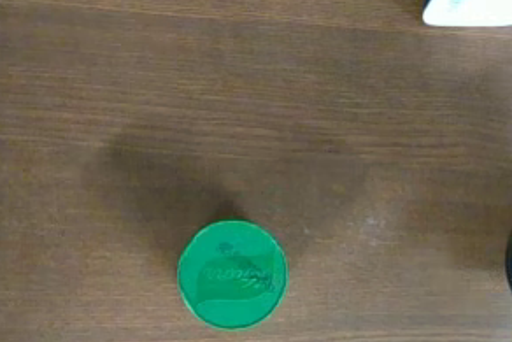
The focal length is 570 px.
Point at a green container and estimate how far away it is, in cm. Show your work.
Location: (232, 274)
Opposite edges: (177, 275), (286, 275)
Apparent span = 286 - 177 = 109 px
Physical span ≈ 6.5 cm
Depth = focal length * physical span / apparent span = 570 * 6.5 / 109 = 34.0 cm
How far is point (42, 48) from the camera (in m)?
0.409
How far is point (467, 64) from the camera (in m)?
0.456
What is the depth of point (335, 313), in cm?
43.3
